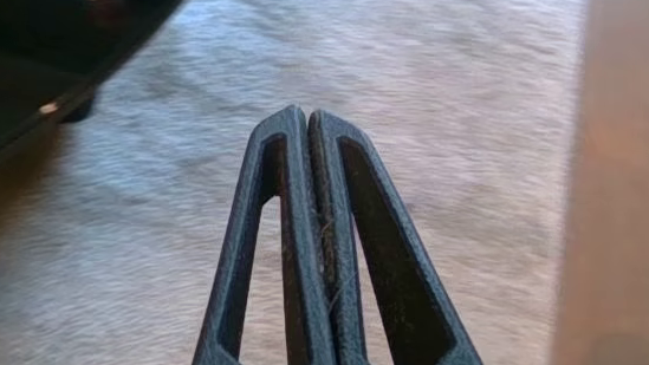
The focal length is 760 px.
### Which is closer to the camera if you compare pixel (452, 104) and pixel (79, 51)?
pixel (79, 51)

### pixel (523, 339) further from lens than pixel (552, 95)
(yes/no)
no

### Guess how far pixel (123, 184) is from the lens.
around 84.7 cm

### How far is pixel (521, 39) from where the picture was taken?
around 104.0 cm

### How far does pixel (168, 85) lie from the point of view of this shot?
around 90.7 cm

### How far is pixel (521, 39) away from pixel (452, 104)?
around 15.4 cm

